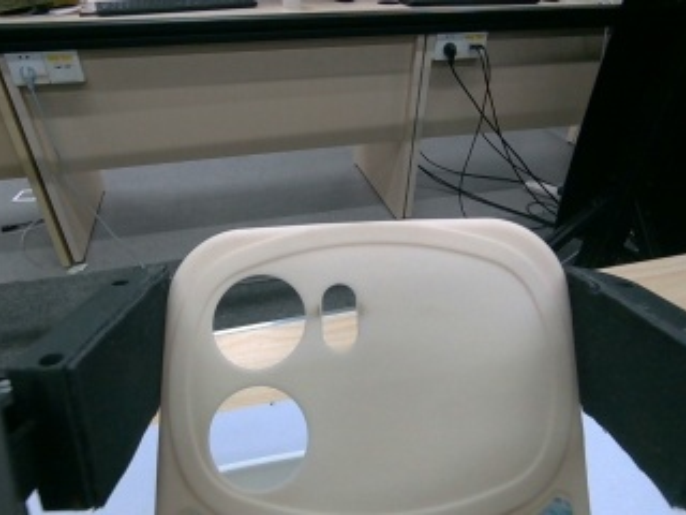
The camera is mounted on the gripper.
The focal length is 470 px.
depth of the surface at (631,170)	127.5 cm.
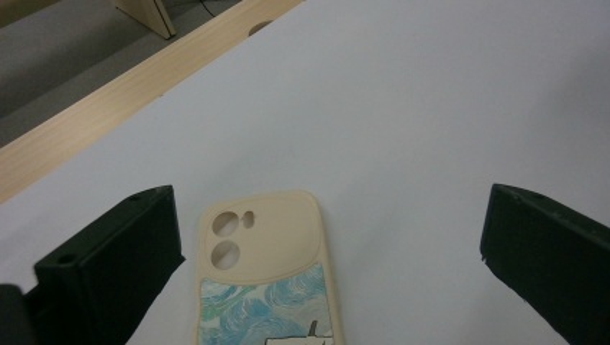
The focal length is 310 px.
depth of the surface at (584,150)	22.8 cm.
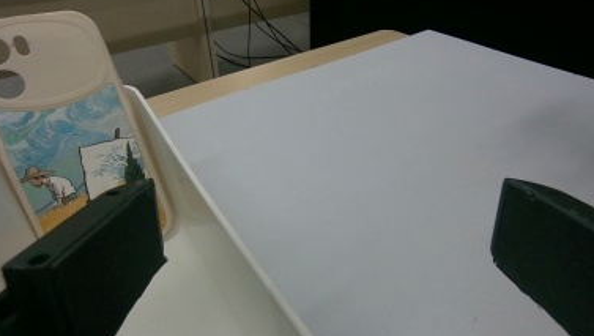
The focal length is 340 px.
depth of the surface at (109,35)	141.6 cm.
